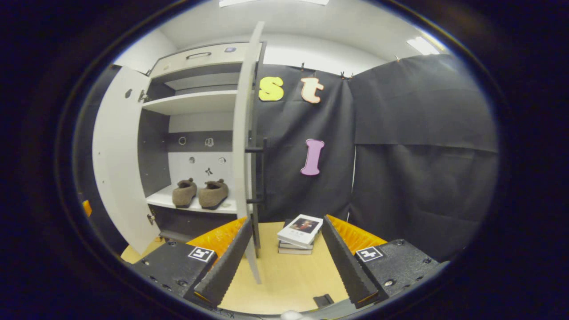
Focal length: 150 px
how much farther is the shoes at [184, 193] compared to the spot at pixel [243, 206]
A rough figure will do. Tell me briefly.
Answer:
197 millimeters behind.
dist the spot at pixel [278, 195] to the shoes at [184, 193]? A rough figure will do. Tell me briefly.
Answer:
Best guess: 701 millimeters.
Can you estimate how far the spot at pixel [382, 112] is from the spot at pixel [363, 217]? A rough figure will do. Tell me briefly.
Answer:
About 899 millimeters apart.
